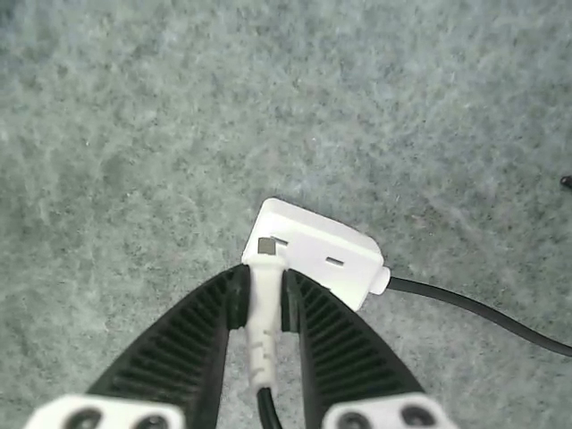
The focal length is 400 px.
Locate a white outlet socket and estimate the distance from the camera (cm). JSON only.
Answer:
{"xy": [322, 255], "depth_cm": 14.5}

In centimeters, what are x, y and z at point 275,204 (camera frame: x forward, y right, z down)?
(15.3, -0.7, -0.4)

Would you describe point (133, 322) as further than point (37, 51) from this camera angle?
Yes

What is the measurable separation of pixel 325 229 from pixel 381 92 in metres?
0.055

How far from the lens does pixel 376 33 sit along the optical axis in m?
0.145

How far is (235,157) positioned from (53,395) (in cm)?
13.8

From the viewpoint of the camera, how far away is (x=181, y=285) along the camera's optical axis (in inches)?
6.66

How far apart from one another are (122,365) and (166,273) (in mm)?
87

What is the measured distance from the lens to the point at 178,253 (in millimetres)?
165

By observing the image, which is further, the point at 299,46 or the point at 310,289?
the point at 299,46

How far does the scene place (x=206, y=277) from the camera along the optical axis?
0.553ft

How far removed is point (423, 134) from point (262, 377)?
4.15 inches

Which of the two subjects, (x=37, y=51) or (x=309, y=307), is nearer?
(x=309, y=307)

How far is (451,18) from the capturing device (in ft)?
0.473

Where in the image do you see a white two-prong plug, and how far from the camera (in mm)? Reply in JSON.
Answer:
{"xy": [261, 343], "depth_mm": 118}

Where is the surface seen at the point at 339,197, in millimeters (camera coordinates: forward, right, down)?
(161, 18, -7)

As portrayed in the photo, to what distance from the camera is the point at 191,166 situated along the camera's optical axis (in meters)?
0.155

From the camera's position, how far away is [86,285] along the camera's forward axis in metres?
0.167

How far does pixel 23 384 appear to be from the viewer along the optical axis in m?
0.180
